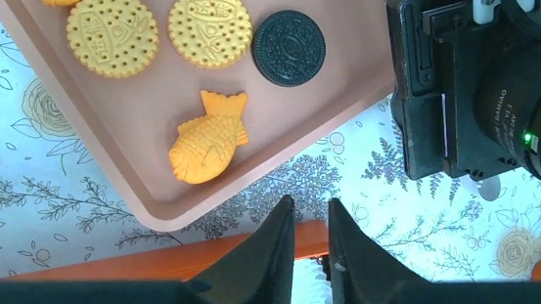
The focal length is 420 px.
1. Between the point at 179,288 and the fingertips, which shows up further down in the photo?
The point at 179,288
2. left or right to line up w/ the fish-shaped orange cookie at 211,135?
Left
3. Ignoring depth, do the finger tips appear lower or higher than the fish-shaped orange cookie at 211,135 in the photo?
Lower
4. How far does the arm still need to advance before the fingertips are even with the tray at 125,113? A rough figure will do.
4 inches
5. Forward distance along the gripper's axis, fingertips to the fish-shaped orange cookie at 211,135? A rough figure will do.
3 inches
